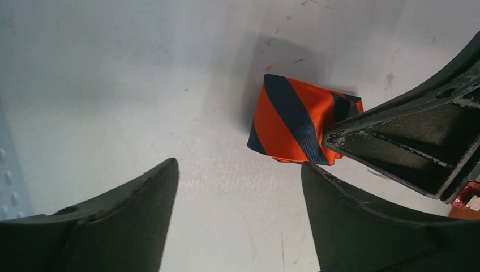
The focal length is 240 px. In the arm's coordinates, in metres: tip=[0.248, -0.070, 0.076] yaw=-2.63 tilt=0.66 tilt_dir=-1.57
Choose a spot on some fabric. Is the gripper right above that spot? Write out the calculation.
Fabric: at (300, 107)
Where the gripper would land: (209, 133)
Offset right in the image ≈ 0.060 m
Offset up in the image ≈ 0.027 m
Image right, in the arm's axes = (cos(yaw), sin(yaw)) = (cos(-2.63), sin(-2.63)) = (-0.872, -0.490)
Image up, in the arm's axes = (-sin(yaw), cos(yaw)) = (0.490, -0.872)
Move = offset right * image right + offset up * image up = 0.060 * (-0.872, -0.490) + 0.027 * (0.490, -0.872) = (-0.039, -0.053) m
New position = tip + move = (0.248, -0.070) + (-0.039, -0.053) = (0.209, -0.123) m
Length of the move = sqrt((-0.039)^2 + (-0.053)^2) = 0.066 m
Lined up (within 0.02 m)? 0.066 >= 0.02, so no
